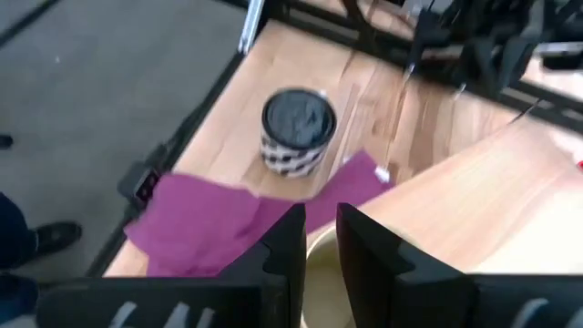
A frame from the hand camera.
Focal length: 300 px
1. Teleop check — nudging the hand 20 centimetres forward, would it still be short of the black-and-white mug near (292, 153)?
Yes.
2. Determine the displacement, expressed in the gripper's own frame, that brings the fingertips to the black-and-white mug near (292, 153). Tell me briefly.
Go 1.6 centimetres left, 6.9 centimetres down and 27.8 centimetres forward.
